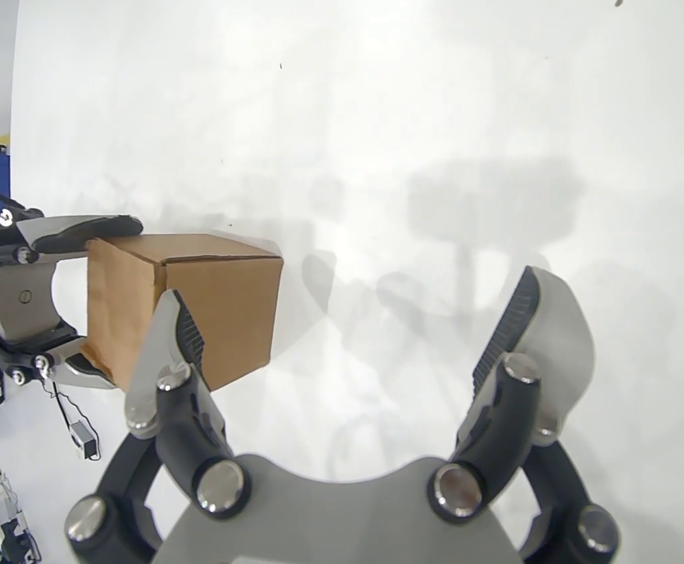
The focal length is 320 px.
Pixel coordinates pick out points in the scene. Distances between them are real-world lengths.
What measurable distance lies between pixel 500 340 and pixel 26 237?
22.6cm

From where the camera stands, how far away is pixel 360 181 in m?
0.176

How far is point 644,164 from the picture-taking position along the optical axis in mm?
117

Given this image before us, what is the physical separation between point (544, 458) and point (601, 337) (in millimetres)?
84

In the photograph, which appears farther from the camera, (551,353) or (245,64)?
(245,64)

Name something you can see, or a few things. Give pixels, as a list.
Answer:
- carton (190, 306)

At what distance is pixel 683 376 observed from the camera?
0.119 meters

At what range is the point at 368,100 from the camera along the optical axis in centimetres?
16.9

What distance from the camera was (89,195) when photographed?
1.120ft

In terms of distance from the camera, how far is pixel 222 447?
0.069 metres

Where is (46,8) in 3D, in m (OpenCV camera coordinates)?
(-0.409, -0.378, 0.377)

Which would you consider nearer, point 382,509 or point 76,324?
point 382,509

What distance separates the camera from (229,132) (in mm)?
222

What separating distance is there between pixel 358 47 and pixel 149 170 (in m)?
0.213

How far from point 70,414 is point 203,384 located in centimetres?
325.2

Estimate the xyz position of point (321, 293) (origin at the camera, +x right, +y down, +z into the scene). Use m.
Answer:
(-0.009, 0.006, 0.196)

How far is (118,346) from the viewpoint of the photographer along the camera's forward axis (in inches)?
6.74
